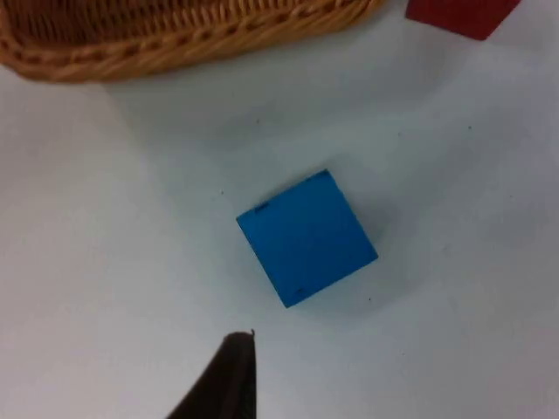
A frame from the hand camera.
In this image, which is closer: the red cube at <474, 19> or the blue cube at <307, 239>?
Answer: blue cube
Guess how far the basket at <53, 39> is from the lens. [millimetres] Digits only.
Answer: 265
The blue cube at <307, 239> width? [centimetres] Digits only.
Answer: 4.8
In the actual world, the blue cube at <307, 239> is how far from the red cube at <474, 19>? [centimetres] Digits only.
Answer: 15.6
